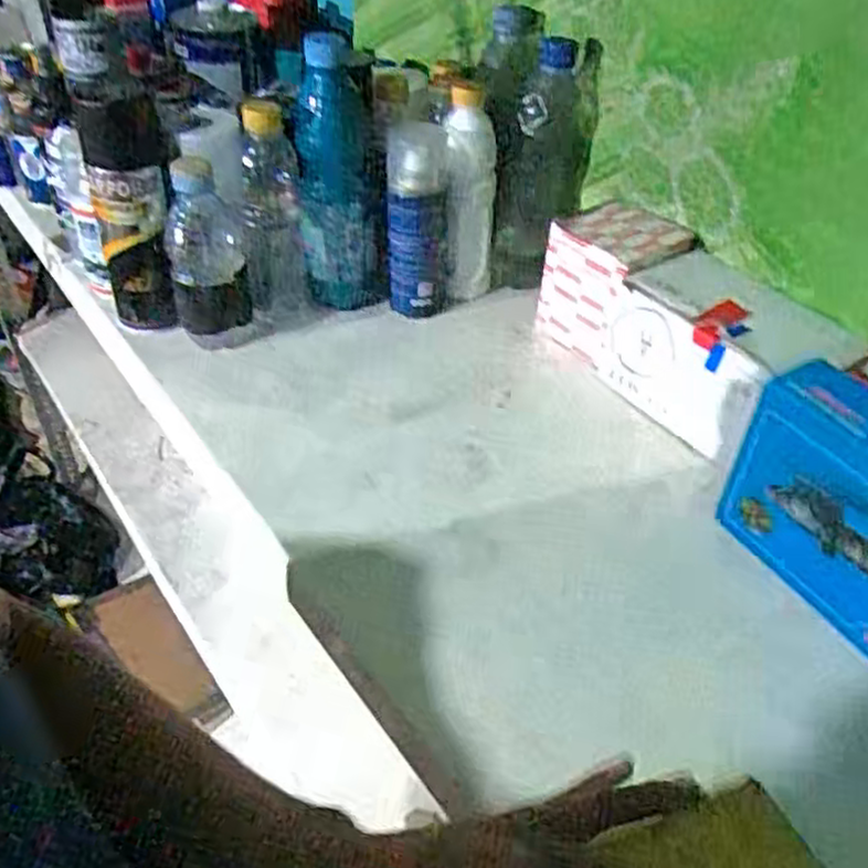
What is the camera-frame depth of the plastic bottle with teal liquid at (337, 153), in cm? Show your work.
Opposite edges: (328, 33), (346, 310)
Real size across the view: about 24.0 cm
Size in pixels = sqrt((346 - 328)^2 + (310 - 33)^2) = 278 px
Focal length: about 820 px
Depth = focal length * real size / size in pixels = 820 * 24.0 / 278 = 70.8 cm
